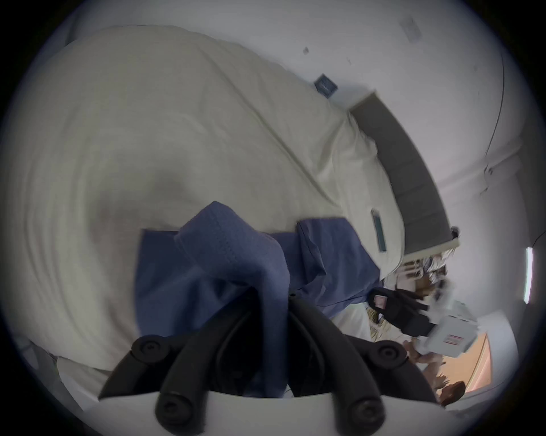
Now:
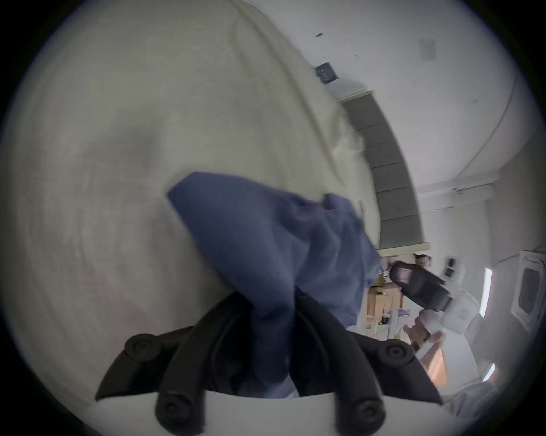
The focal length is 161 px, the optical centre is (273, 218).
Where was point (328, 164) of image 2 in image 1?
[311, 190]
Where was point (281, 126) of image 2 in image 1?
[247, 177]
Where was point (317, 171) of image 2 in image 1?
[292, 203]
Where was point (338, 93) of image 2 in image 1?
[344, 102]
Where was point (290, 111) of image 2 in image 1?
[260, 157]
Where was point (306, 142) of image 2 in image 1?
[280, 179]
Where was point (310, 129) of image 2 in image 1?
[286, 164]
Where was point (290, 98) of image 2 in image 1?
[261, 142]
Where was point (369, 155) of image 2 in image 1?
[383, 158]
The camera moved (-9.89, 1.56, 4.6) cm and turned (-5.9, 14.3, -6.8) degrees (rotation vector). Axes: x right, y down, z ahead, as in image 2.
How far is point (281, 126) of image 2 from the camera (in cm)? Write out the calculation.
Match in image 1: (247, 177)
Lens distortion: too large to triangulate
Depth: about 17.4 cm
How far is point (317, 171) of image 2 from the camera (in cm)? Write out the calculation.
Match in image 1: (292, 203)
Lens distortion: small
Corrected for the turn = (292, 203) rotated by (5.9, -14.3, 6.8) degrees = (254, 186)
Shift in x = 254 - 317 = -63 px
Pixels from centre = 254 - 273 = -19 px
Depth = (focal length * move right - pixels from centre * move ahead) / shift = (161 * (-9.89) - (-19) * 4.6) / (-63) = (-1592.29 - (-87.4)) / (-63) = -1504.89 / (-63) = 23.9 cm
